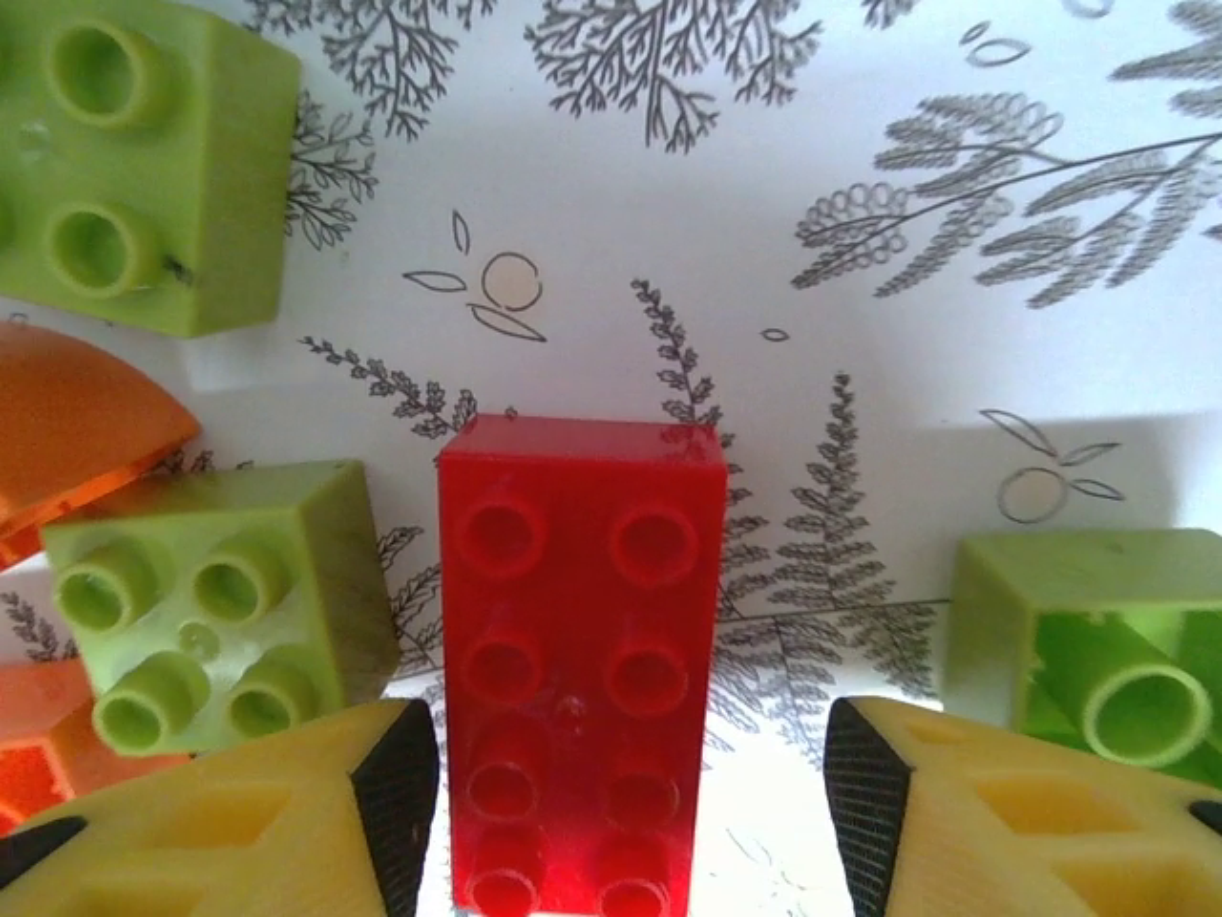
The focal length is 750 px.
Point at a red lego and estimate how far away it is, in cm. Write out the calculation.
Location: (577, 650)
Edges: (443, 665), (711, 665)
Apparent size = 711 - 443 = 268 px
Physical size ≈ 3.1 cm
Distance = focal length × physical size / apparent size = 750 × 3.1 / 268 = 8.7 cm
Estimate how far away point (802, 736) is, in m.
0.110
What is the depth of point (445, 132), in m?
0.088
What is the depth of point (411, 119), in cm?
8.8
